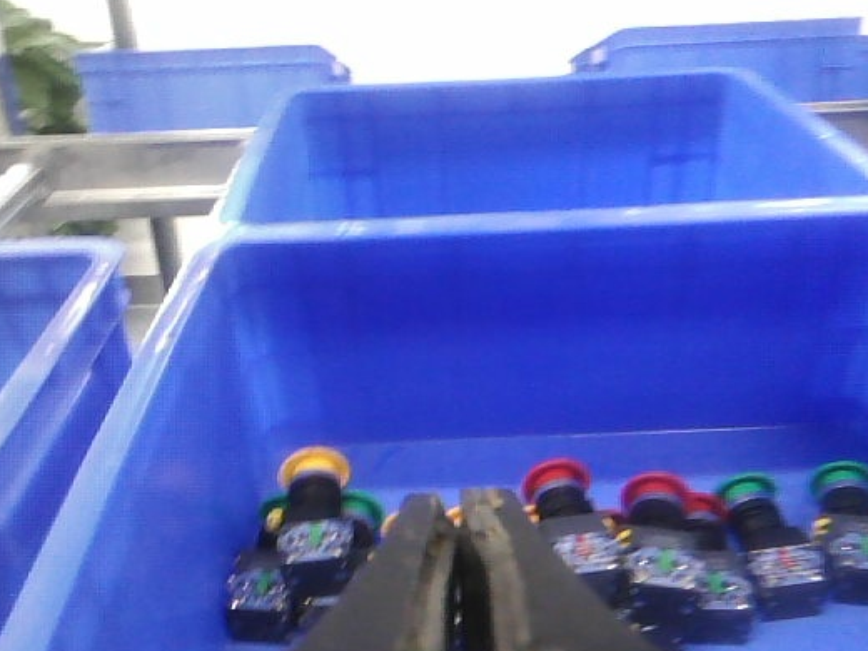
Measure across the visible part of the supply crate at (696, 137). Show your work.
Actual size ≈ 43.1 cm
Edges: (244, 156), (841, 134)
Size in pixels = √((841 − 244)² + (156 − 134)²) = 597 px
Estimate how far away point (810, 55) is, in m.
1.45
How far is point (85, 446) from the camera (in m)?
0.39
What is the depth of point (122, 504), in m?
0.31
